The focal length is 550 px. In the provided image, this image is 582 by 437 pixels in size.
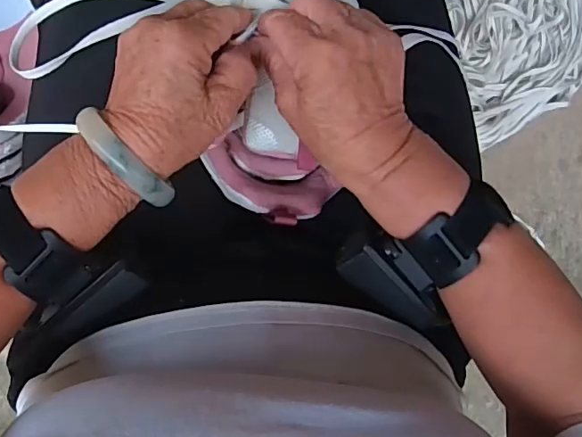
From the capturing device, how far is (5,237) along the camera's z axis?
238 millimetres

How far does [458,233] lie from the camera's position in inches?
10.95

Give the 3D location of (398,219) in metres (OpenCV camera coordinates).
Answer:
(0.059, 0.000, 0.293)

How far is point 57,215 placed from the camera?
244 millimetres

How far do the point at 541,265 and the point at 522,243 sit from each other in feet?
0.053

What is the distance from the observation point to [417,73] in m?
0.366

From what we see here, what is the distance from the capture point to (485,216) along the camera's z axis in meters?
0.280

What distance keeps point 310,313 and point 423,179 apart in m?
0.098

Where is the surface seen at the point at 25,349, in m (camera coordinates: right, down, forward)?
(-0.173, 0.089, 0.326)

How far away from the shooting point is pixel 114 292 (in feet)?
0.958

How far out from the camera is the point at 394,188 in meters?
0.291

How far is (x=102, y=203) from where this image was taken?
25.4 centimetres

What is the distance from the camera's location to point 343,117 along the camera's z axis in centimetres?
27.6

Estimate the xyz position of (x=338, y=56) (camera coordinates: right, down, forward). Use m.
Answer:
(0.026, -0.078, 0.262)
